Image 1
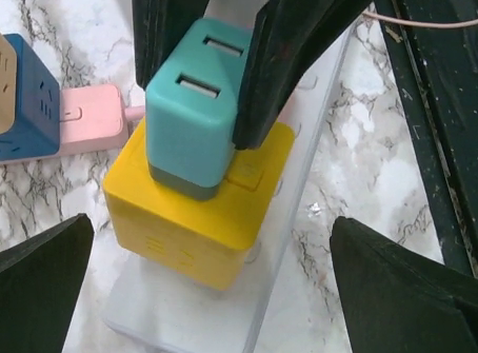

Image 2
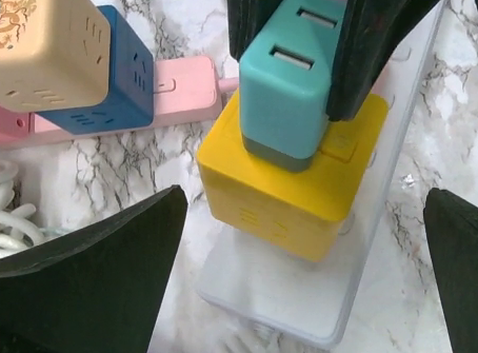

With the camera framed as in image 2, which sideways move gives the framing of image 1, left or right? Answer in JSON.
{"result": "right"}
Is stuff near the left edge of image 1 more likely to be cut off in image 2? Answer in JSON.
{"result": "no"}
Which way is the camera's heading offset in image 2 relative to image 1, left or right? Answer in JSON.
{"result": "left"}
